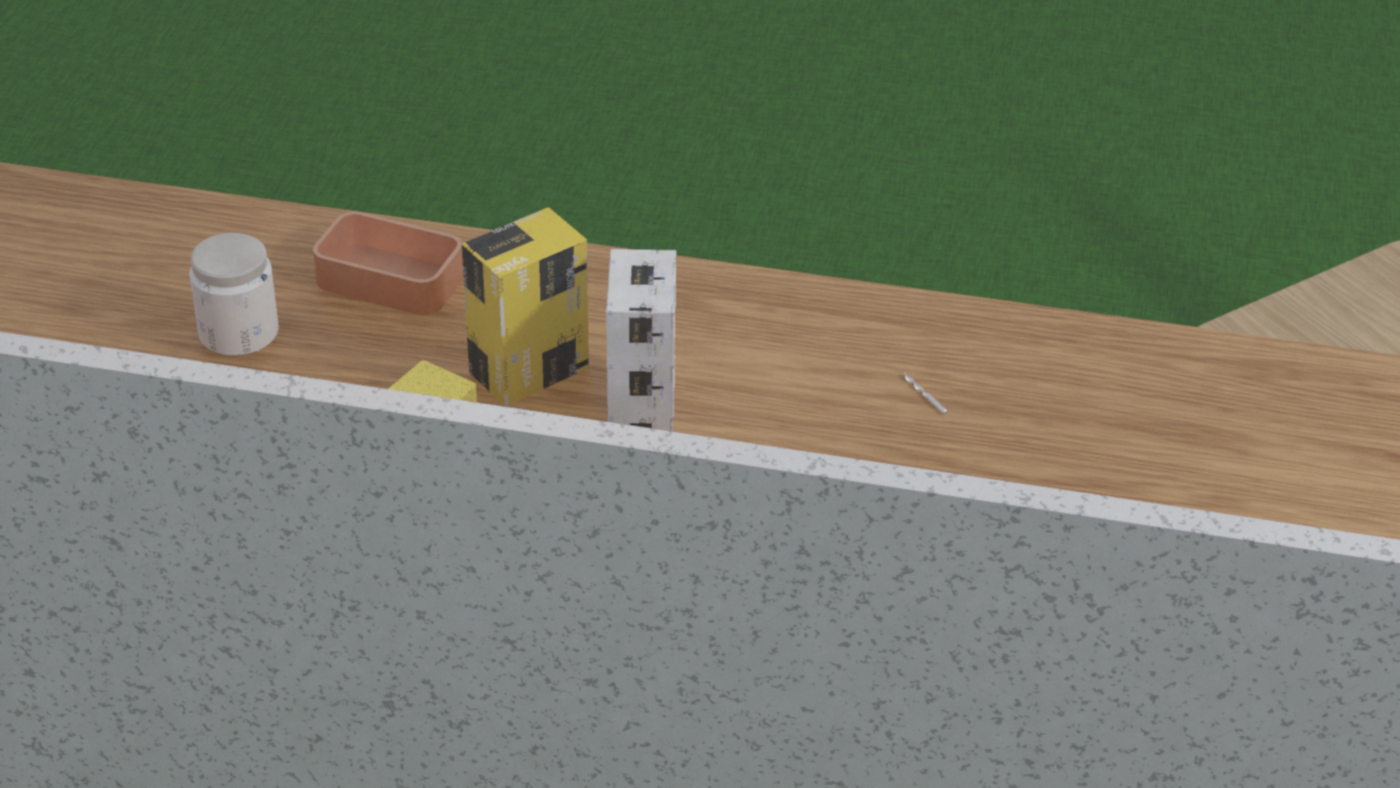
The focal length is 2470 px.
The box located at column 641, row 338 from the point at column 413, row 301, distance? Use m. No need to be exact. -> 0.3 m
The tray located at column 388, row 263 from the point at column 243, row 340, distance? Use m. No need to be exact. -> 0.2 m
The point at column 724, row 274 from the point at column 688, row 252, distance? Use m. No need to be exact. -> 1.5 m
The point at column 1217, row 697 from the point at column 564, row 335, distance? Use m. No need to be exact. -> 1.0 m
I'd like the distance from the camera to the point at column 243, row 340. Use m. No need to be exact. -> 2.4 m
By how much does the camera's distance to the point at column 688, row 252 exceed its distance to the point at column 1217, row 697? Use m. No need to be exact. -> 2.5 m
